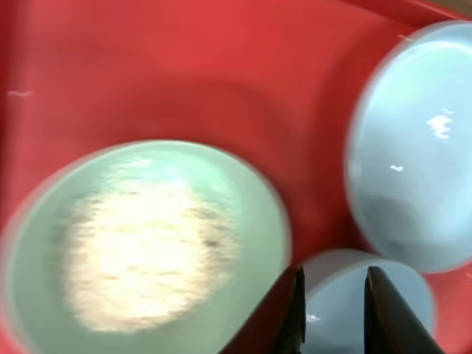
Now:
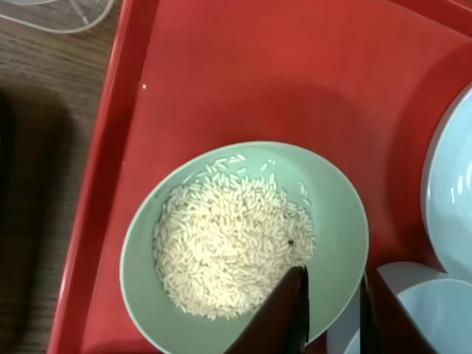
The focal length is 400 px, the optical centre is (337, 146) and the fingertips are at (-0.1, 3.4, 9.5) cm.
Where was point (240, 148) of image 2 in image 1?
[135, 150]
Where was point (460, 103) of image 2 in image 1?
[375, 84]
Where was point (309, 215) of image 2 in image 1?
[229, 213]
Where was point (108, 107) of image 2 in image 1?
out of view
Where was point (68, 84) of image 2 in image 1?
out of view
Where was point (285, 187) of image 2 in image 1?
[197, 187]
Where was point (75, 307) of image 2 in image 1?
out of view
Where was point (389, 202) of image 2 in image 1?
[314, 190]
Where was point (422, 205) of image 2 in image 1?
[347, 192]
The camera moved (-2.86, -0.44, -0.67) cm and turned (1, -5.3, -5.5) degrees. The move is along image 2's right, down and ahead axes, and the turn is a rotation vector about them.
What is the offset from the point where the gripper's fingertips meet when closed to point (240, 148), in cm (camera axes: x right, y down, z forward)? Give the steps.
Same point in image 1: (135, 150)
Lens distortion: small
Corrected for the turn = (135, 150) rotated by (-1, 5.3, 5.5) degrees = (180, 140)
Disparity in x = 180 - 240 = -60 px
Pixels from centre = 180 - 337 = -157 px
Depth = (focal length * move right - pixels from centre * move ahead) / disparity = (400 * (-2.86) - (-157) * (-0.67)) / (-60) = (-1144 - 105.19) / (-60) = -1249.19 / (-60) = 20.8 cm
Right of the camera = (x - centre x) * depth / focal length = (240 - 337) * 20.8 / 400 = -5.0 cm
Down from the camera = (y - centre y) * depth / focal length = (148 - 146) * 20.8 / 400 = 0.1 cm
From the fingertips = (right, down, depth) - fingertips = (-5.0, 0.1, 20.8) - (-0.1, 3.4, 9.5) = (-4.9, -3.3, 11.3) cm
Would closing now pinch that exact spot? no
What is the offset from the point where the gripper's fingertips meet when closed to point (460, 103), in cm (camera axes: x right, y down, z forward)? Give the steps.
Same point in image 1: (375, 84)
Lens distortion: small
Corrected for the turn = (375, 84) rotated by (-1, 5.3, 5.5) degrees = (418, 96)
Disparity in x = 418 - 460 = -42 px
Pixels from centre = 418 - 337 = 81 px
Depth = (focal length * move right - pixels from centre * move ahead) / disparity = (400 * (-2.86) - 81 * (-0.67)) / (-42) = (-1144 - (-54.27)) / (-42) = -1089.73 / (-42) = 25.9 cm
Right of the camera = (x - centre x) * depth / focal length = (460 - 337) * 25.9 / 400 = 8.0 cm
Down from the camera = (y - centre y) * depth / focal length = (103 - 146) * 25.9 / 400 = -2.8 cm
From the fingertips = (right, down, depth) - fingertips = (8.0, -2.8, 25.9) - (-0.1, 3.4, 9.5) = (8.1, -6.2, 16.4) cm
Would closing now pinch that exact spot? no
